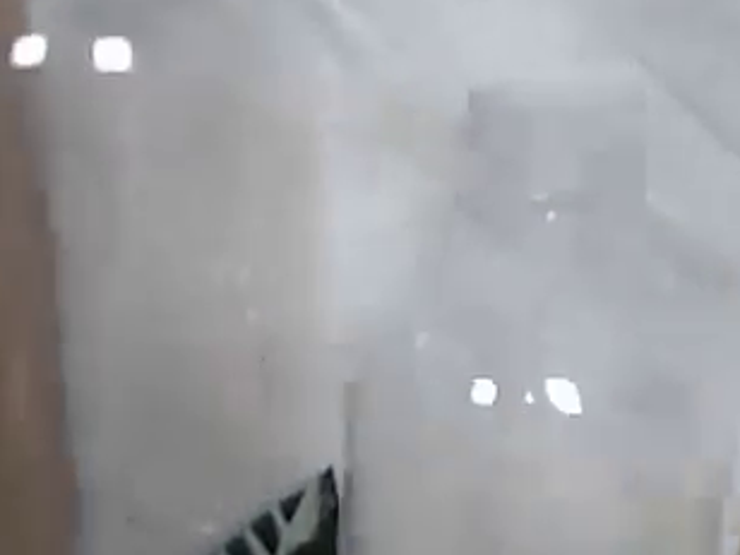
more distant of the spot at x=318, y=313 / the spot at x=604, y=1 = spot at x=318, y=313
the spot at x=733, y=147 depth (from camera) (centimetres) = 13.7
the spot at x=378, y=267 depth estimate (centimetres) = 15.4
the spot at x=683, y=440 z distance from camera (centimetres) = 14.4
distance from camera to the spot at x=150, y=308 (centimetres) = 16.5
estimated depth of the spot at x=306, y=529 (centimetres) = 11.6
Distance (the spot at x=318, y=313, the spot at x=683, y=440) (centimetres) = 5.5
